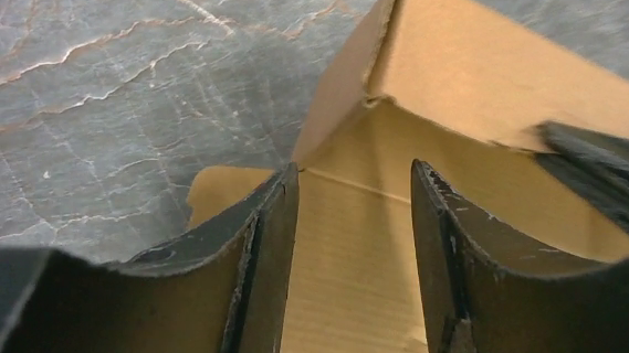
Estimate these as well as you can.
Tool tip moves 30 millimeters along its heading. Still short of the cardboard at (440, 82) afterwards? No.
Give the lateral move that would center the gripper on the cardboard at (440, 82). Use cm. right: 2.7
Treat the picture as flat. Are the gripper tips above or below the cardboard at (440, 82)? Below.
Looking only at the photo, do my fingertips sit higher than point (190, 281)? Yes.
